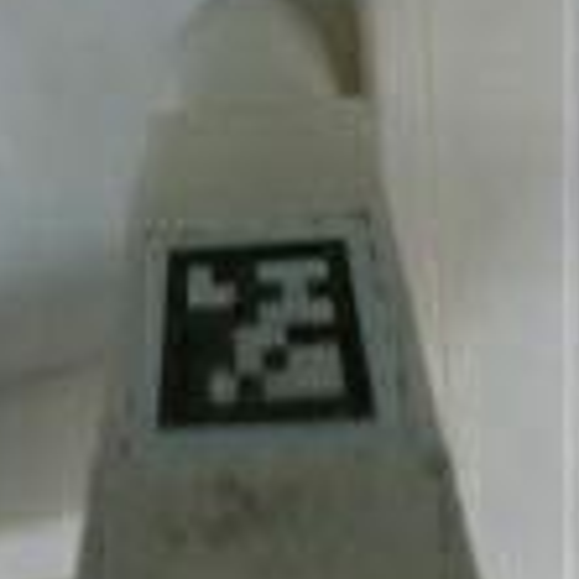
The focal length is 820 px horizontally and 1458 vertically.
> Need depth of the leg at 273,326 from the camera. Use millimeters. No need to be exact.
87mm.
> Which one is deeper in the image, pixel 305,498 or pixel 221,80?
Pixel 221,80.
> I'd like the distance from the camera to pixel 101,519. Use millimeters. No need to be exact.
73mm.
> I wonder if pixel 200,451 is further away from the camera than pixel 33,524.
No.
